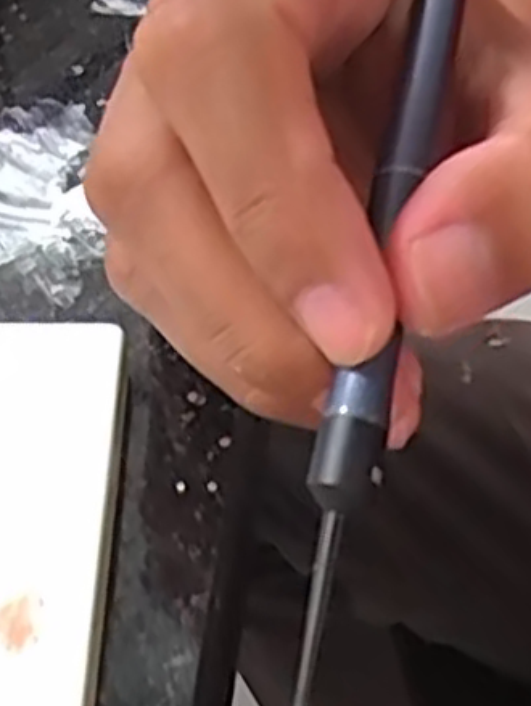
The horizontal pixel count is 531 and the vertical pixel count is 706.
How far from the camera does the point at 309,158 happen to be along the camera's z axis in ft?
0.403

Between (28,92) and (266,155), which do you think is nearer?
(266,155)

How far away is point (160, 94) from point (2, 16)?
0.179 metres

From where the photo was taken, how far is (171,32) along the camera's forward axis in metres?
0.121

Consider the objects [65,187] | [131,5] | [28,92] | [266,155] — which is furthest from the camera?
[131,5]

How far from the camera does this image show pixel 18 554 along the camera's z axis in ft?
0.511

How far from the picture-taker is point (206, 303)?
0.136 metres

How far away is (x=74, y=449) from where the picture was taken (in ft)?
0.557

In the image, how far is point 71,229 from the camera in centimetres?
22.0

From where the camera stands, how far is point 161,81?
4.87 inches

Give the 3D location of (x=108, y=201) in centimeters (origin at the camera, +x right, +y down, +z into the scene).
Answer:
(-2.2, -2.1, 13.7)

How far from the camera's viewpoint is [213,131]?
12.3 centimetres

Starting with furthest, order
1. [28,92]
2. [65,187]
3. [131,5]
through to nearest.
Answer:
[131,5] > [28,92] > [65,187]

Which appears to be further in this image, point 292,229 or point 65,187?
point 65,187

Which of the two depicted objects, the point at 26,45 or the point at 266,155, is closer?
the point at 266,155

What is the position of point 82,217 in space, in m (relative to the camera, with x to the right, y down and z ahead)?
(-0.041, -0.030, 0.222)

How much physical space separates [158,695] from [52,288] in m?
0.089

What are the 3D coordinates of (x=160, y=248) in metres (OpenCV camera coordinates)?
(-0.014, -0.014, 0.136)

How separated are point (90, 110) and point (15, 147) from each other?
0.023 m

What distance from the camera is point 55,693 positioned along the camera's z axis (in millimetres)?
141

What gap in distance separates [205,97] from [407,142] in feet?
0.117

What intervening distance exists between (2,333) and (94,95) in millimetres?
91

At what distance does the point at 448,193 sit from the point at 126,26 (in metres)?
0.172
